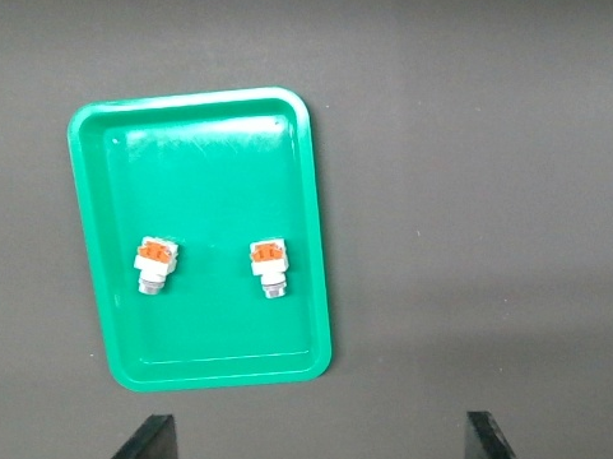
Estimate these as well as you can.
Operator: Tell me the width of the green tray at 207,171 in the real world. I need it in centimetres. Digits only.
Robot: 26.3
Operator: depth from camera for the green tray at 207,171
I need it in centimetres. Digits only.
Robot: 56.5
